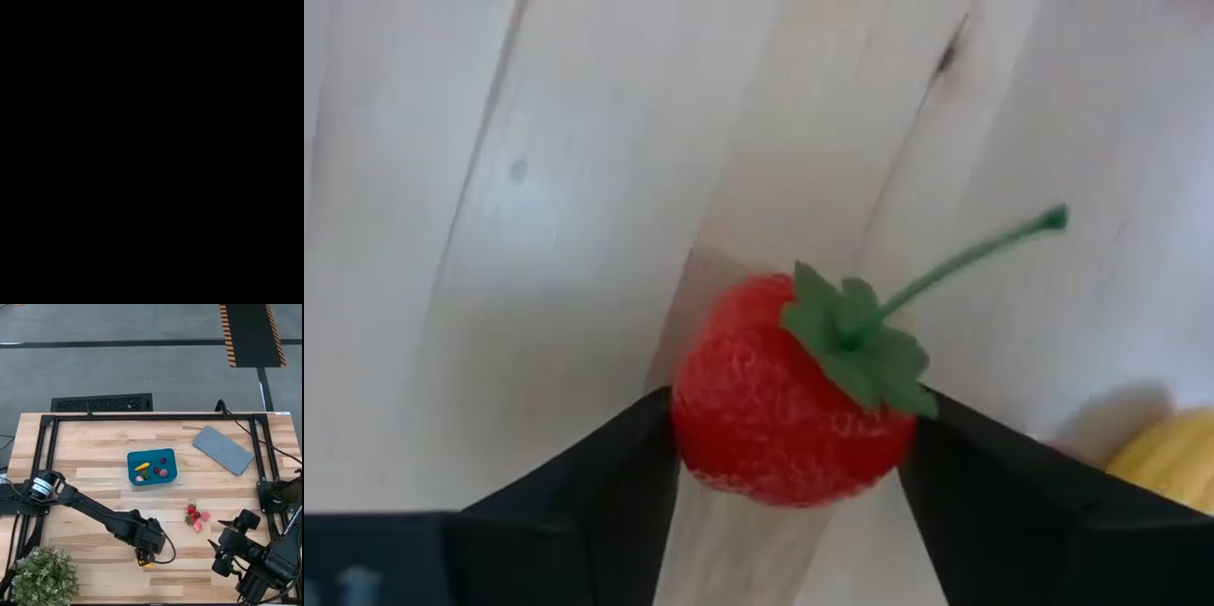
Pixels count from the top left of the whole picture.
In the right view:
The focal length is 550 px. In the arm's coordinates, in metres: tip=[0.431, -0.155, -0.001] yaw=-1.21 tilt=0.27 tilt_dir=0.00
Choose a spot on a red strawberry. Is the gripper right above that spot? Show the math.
Red strawberry: at (782, 411)
Spot straight below the gripper: (783, 405)
Gap right in the picture ≈ -0.005 m
Gap up in the picture ≈ 0.006 m
Picture right, in the arm's axes = (cos(yaw), sin(yaw)) = (cos(-1.21), sin(-1.21)) = (0.353, -0.936)
Picture up, in the arm's axes = (-sin(yaw), cos(yaw)) = (0.936, 0.353)
Move = gap right × picture right + gap up × picture up = -0.005 × (0.353, -0.936) + 0.006 × (0.936, 0.353) = (0.004, 0.007) m
New position = tip + move = (0.431, -0.155) + (0.004, 0.007) = (0.435, -0.148) m
Length of the move = √(0.004² + 0.007²) = 0.008 m
Lined up (within 0.02 m)? 0.008 < 0.02, so yes
